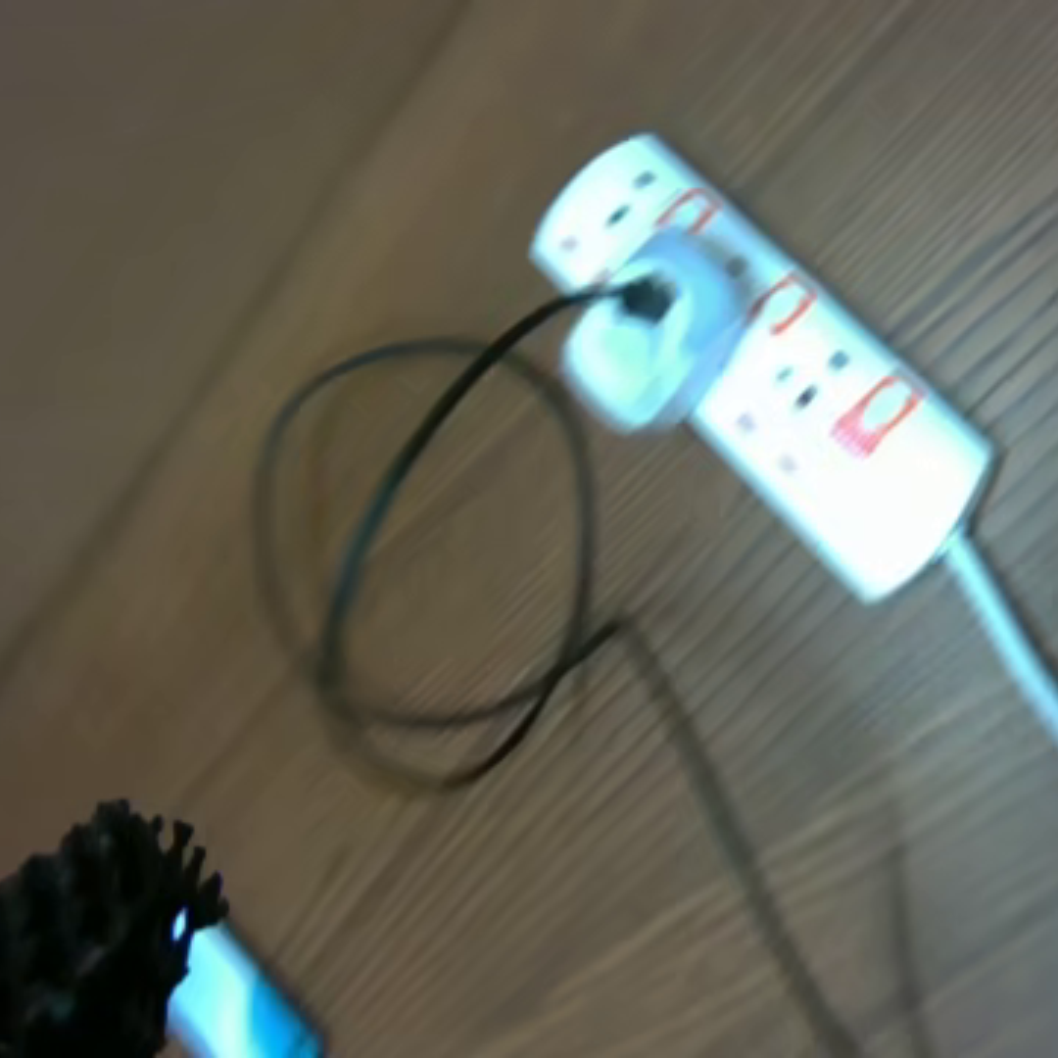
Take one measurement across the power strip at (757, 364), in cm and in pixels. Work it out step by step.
Actual size ≈ 7.1 cm
Edge pixels: (693, 429), (828, 294)
Size in pixels = √((828 - 693)² + (429 - 294)²) = 191 px
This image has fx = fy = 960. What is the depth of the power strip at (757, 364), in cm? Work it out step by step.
Depth = focal length × actual size / size in pixels = 960 × 7.1 / 191 = 35.7 cm
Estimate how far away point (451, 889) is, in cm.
46.5
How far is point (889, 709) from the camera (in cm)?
36.1
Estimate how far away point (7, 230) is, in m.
0.392
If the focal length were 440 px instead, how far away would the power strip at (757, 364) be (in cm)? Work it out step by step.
Depth = focal length × actual size / size in pixels = 440 × 7.1 / 191 = 16.4 cm
